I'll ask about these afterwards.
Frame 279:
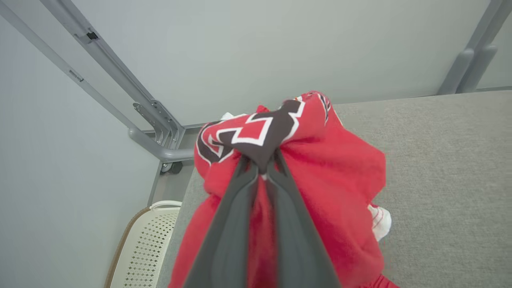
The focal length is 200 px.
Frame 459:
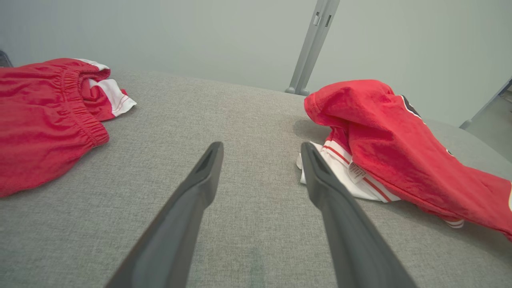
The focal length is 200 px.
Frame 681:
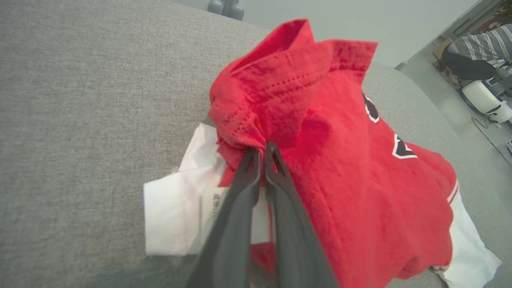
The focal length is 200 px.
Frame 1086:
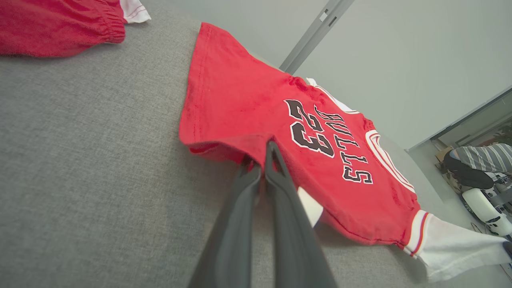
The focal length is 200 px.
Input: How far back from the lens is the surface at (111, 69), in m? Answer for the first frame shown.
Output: 0.496 m
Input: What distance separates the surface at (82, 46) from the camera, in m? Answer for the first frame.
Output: 0.433 m
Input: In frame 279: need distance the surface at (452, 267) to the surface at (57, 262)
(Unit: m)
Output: 0.581 m
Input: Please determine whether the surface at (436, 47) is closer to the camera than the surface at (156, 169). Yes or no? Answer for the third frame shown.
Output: no
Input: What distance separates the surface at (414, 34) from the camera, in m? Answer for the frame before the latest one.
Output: 0.744 m
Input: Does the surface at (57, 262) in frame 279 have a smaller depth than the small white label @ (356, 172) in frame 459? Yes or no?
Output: no
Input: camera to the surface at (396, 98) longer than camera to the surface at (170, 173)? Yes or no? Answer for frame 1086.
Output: yes
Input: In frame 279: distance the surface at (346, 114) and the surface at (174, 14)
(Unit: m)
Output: 0.406 m
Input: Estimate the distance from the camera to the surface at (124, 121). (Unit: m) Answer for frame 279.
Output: 0.554 m
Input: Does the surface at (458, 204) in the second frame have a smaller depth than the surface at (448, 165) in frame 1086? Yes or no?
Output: yes
